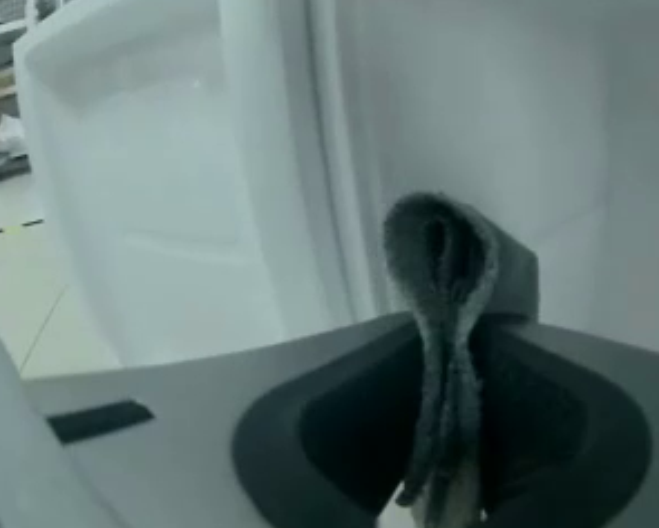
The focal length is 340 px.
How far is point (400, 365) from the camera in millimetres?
93

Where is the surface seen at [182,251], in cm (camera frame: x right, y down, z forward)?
(-10.4, -0.5, 25.1)

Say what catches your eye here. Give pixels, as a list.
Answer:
- folded grey cloth (445, 296)

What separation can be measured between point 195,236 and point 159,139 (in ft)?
0.216

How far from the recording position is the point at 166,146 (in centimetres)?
21.5

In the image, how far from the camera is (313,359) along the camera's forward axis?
0.085 meters

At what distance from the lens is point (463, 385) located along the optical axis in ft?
0.316

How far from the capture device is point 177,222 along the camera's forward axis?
0.787 ft

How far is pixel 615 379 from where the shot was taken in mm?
54

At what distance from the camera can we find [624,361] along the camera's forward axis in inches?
2.30

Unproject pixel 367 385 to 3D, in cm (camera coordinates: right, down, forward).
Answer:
(0.8, 2.9, 8.4)

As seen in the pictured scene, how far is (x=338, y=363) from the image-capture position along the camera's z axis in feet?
0.273
